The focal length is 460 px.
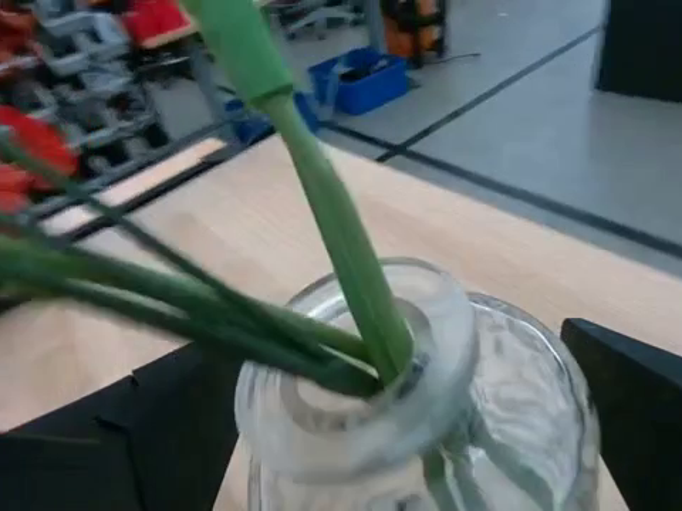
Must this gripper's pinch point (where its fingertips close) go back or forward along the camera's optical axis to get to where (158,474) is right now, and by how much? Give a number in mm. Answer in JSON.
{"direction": "back", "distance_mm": 41}

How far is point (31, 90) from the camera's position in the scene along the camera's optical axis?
1864mm

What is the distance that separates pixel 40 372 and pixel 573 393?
514 millimetres

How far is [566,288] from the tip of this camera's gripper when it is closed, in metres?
0.13

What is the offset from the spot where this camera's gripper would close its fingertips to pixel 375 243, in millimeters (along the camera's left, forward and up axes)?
(-4, 151, 26)

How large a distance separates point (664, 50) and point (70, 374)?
2560 mm

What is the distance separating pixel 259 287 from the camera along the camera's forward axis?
254 millimetres

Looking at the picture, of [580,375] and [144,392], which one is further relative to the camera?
[580,375]

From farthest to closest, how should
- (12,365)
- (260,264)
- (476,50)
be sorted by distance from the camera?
(476,50)
(12,365)
(260,264)

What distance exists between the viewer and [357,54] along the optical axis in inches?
114.97

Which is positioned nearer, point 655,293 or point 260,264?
point 655,293

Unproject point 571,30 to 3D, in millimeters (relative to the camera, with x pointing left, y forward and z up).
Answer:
(-1567, 3033, 1529)

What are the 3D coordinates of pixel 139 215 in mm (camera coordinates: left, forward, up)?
(148, 347, 30)

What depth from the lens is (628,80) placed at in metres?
2.19

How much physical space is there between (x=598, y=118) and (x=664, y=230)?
33.65 inches

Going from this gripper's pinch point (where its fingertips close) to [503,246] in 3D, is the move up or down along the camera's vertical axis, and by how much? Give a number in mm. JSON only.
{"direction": "up", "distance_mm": 24}

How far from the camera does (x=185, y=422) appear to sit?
0.07m

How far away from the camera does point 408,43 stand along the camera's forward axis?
3.02 meters

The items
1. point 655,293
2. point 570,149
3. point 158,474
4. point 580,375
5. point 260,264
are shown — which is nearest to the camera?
point 158,474

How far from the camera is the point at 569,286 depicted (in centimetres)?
20.4

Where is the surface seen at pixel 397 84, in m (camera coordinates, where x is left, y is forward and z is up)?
(-0.344, 2.786, 1.040)

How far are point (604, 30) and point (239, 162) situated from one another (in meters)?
2.44

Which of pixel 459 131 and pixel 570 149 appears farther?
pixel 459 131

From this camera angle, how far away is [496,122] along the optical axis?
2.35m

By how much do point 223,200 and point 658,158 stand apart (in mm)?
2091

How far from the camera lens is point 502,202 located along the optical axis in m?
1.86

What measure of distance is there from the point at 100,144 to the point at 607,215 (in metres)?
2.08
